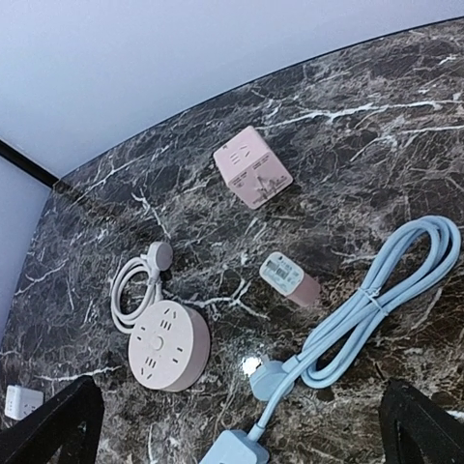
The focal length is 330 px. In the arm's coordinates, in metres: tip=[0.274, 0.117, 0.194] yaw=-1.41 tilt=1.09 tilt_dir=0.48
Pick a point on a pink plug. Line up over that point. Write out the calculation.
Pink plug: at (251, 169)
Going straight down, the gripper lands at: (365, 402)
Error right in the picture ≈ -0.069 m
Error up in the picture ≈ 0.231 m
Picture right, in the arm's axes = (cos(yaw), sin(yaw)) = (cos(-1.41), sin(-1.41)) = (0.160, -0.987)
Picture up, in the arm's axes = (-sin(yaw), cos(yaw)) = (0.987, 0.160)
Move = error right × picture right + error up × picture up = -0.069 × (0.160, -0.987) + 0.231 × (0.987, 0.160) = (0.217, 0.105) m
Target = tip + move = (0.274, 0.117) + (0.217, 0.105) = (0.491, 0.222) m
Length of the move = √(0.217² + 0.105²) = 0.241 m
Lined up already (within 0.02 m)? 0.241 ≥ 0.02, so no
